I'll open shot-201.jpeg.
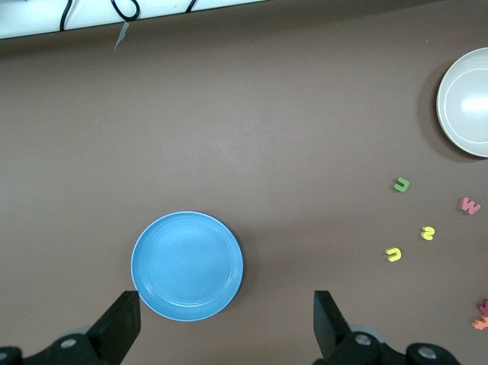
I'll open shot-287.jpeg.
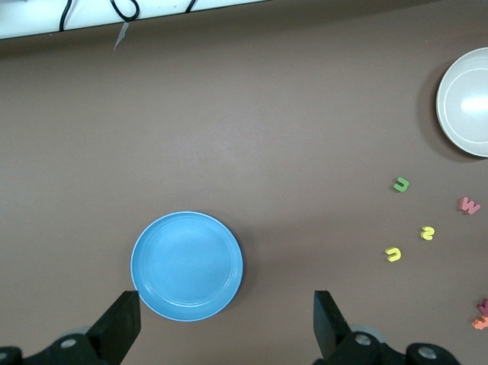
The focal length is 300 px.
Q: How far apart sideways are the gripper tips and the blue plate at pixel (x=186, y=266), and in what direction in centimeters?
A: left 9.9 centimetres
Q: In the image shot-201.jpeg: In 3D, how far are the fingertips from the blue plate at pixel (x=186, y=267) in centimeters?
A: 39.8 centimetres
